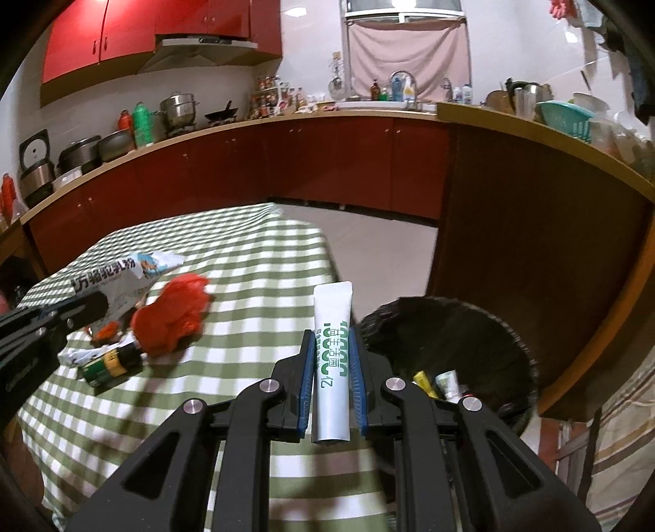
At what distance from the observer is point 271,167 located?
189.3cm

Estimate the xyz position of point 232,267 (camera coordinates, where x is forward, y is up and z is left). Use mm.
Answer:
(277, 10, 115)

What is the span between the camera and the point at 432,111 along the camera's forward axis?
59.78 inches

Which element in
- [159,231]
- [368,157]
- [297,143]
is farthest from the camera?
[297,143]

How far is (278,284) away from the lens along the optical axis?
0.805 ft

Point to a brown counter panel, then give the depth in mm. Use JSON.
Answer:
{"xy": [532, 246], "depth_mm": 411}

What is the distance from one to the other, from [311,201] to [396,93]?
1.186 m

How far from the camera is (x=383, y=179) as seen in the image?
156.8 cm

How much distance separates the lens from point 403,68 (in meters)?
1.483

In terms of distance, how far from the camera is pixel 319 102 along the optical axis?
1793mm

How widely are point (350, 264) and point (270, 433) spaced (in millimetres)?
1274

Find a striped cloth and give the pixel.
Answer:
(622, 430)

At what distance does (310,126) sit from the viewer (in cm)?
155.4

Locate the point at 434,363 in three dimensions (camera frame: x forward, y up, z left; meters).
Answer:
(0.321, -0.125, -0.147)

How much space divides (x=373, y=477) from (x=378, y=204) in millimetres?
1731

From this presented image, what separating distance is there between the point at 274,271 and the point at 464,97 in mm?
2064

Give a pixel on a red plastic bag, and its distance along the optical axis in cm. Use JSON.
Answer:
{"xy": [172, 315], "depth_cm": 17.2}

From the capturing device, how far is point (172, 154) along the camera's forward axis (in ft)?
3.738

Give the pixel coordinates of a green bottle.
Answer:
(111, 364)

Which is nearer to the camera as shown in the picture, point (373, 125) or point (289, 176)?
point (373, 125)

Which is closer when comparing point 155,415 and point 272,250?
point 155,415

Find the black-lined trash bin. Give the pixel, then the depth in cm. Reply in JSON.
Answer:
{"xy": [450, 340], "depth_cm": 31.7}
